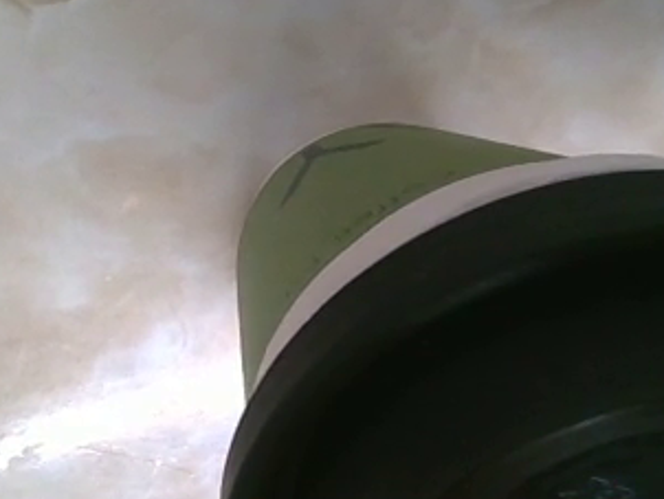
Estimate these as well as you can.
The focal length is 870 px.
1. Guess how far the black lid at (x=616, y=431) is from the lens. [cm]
Depth: 7.0 centimetres.
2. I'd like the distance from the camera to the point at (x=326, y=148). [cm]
Somewhere near 19.2 centimetres.
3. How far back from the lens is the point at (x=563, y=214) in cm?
7.7 centimetres or so.
